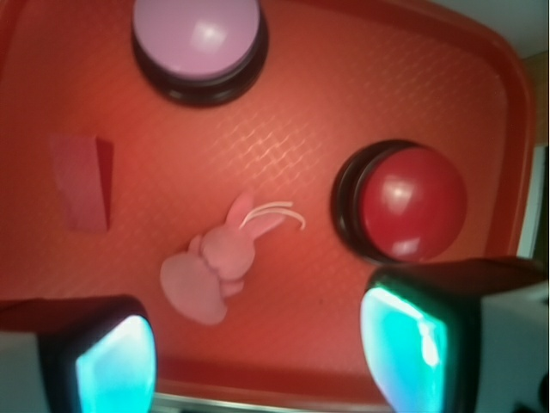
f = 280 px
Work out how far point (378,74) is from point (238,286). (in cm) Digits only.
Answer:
17.7
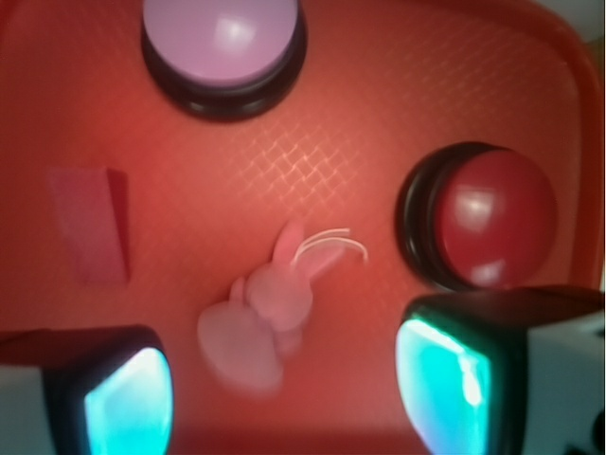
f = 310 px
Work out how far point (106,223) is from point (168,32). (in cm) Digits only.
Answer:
10.1
